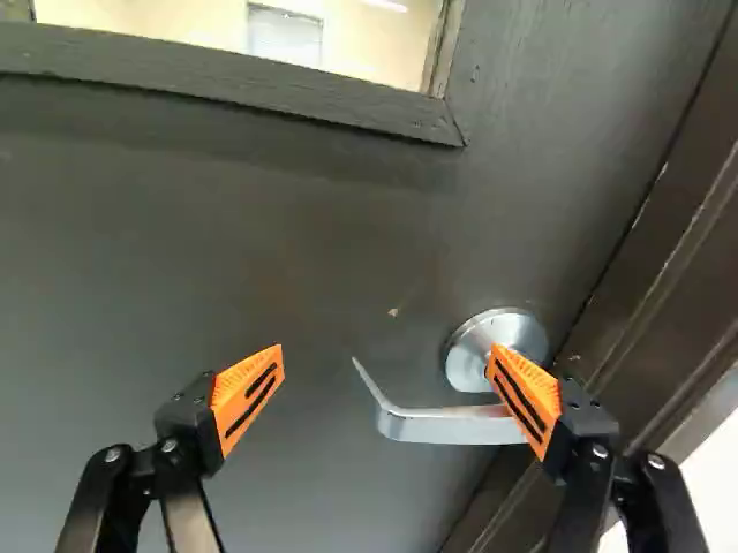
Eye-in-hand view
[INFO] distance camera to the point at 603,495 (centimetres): 8.7
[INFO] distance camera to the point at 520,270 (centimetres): 20.3
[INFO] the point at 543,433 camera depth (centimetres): 12.1
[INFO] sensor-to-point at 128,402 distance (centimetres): 21.9
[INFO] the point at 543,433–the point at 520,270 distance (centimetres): 11.8
